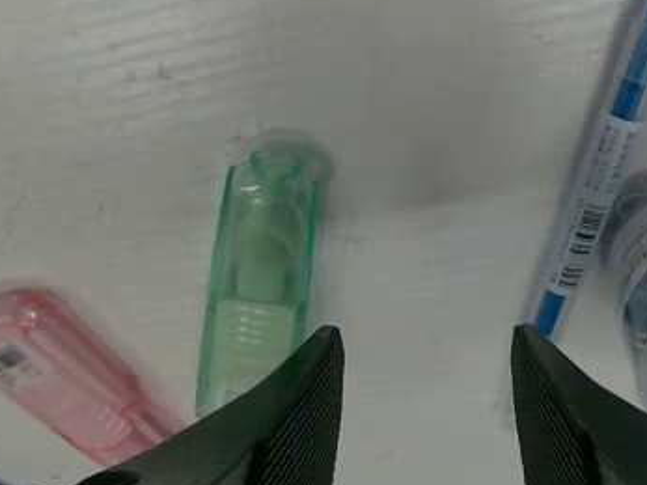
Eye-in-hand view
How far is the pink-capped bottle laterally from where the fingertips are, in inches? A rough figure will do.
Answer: 4 in to the left.
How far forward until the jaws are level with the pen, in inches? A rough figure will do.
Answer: 2 in.
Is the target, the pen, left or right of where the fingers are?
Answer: Right.
